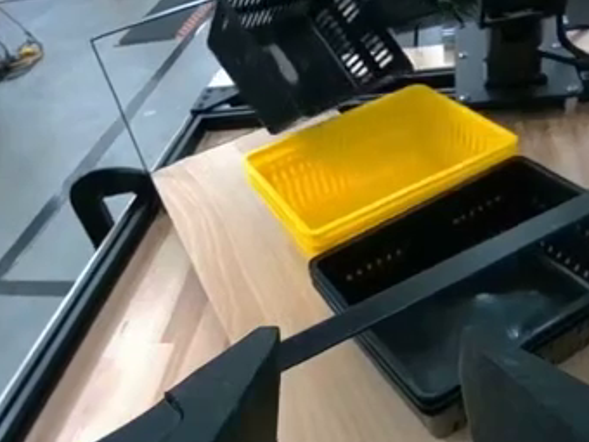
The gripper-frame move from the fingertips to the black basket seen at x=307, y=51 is 3 cm left, 6 cm up and 35 cm forward.
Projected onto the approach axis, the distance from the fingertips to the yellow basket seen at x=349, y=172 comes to 32 cm.
